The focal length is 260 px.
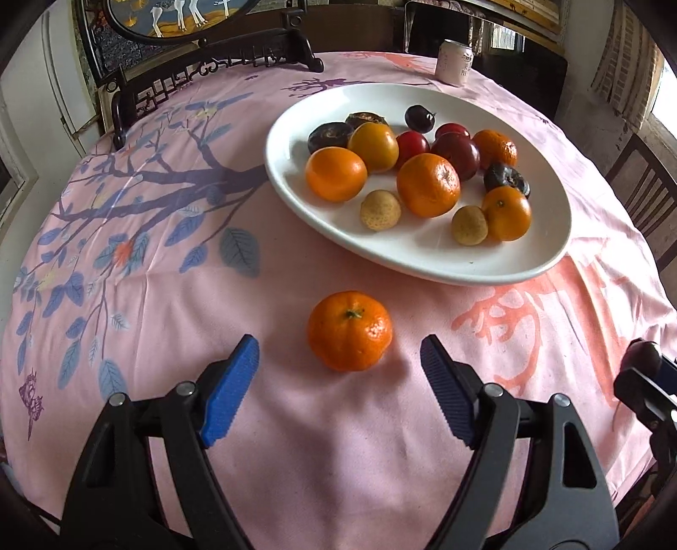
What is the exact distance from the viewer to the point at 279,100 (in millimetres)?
271

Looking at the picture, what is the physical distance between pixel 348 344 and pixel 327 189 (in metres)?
0.093

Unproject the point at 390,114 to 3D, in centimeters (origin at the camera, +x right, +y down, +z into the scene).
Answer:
(5.5, -16.2, 23.7)

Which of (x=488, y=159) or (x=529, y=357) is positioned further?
(x=488, y=159)

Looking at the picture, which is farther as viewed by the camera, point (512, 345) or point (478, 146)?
point (478, 146)

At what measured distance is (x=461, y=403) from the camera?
7.0 centimetres

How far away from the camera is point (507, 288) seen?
145 millimetres

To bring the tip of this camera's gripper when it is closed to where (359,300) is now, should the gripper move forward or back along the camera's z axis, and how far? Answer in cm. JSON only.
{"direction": "back", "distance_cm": 1.8}

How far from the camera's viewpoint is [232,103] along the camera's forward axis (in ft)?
0.929

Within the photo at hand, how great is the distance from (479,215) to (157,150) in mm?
345

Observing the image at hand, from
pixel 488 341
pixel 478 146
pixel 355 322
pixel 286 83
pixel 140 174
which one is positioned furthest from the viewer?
pixel 286 83

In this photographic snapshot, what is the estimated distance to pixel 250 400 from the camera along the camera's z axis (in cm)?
11.0

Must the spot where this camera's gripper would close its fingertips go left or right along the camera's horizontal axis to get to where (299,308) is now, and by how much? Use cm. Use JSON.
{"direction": "left", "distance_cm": 2.0}

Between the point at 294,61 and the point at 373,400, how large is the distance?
56.5 cm

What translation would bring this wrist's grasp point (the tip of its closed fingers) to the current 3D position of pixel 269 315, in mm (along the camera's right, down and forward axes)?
(-37, -10, 4)

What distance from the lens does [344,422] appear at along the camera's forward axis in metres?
0.107

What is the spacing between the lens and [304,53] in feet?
1.201

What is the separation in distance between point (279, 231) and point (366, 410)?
11.8 cm

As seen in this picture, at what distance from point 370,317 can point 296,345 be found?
0.043 metres

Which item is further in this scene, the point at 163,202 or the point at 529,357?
the point at 163,202

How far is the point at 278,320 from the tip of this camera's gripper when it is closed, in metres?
0.032

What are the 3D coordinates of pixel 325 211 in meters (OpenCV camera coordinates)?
(-0.008, -0.034, 0.156)

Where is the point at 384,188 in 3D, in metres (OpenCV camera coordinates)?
(0.033, -0.057, 0.178)

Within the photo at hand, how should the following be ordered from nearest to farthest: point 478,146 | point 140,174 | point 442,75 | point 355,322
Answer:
point 355,322, point 478,146, point 140,174, point 442,75

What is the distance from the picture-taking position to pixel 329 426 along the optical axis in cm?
10.5

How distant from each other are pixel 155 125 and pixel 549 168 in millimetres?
518

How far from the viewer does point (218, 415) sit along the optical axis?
0.222ft
